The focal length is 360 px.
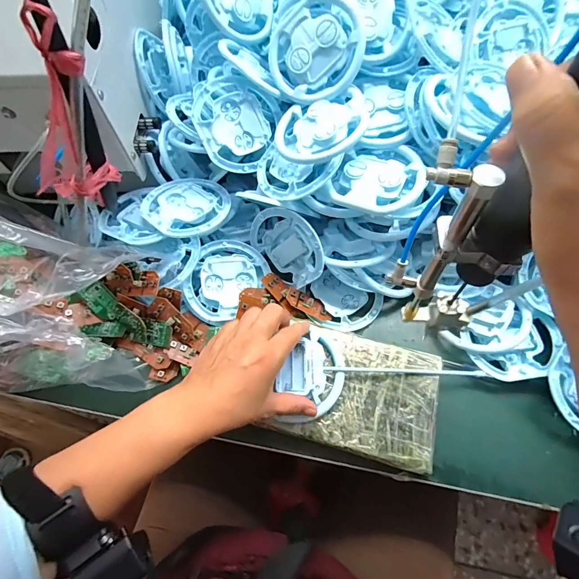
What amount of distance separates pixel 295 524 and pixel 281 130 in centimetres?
48.1

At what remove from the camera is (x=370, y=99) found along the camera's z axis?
406 mm

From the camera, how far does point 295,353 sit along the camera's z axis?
37.9cm

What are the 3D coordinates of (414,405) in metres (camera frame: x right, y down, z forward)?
(0.131, 0.122, 0.375)

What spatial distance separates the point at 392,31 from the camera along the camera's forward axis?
402 mm

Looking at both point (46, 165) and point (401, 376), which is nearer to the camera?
point (46, 165)

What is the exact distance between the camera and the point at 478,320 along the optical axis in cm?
40.2

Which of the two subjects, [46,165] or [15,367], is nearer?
[46,165]

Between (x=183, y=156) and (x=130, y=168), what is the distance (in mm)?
73

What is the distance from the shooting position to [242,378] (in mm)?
306

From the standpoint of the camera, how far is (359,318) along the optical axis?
17.15 inches

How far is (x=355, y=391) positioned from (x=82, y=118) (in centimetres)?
34.1

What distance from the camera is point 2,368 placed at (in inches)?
15.29

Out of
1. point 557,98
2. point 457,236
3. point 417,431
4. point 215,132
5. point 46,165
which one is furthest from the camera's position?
point 215,132

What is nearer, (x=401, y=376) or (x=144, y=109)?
(x=401, y=376)

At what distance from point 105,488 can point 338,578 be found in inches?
10.15

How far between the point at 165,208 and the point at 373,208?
247 mm

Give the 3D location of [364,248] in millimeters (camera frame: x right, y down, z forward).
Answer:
(88, -48, 416)

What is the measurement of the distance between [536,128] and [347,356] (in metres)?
0.30

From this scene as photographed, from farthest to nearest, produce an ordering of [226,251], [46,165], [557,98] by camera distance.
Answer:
[226,251], [46,165], [557,98]

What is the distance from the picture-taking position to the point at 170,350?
0.41m

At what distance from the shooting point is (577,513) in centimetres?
15.4

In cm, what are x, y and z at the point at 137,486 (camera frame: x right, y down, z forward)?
(-11.6, 15.1, 27.4)
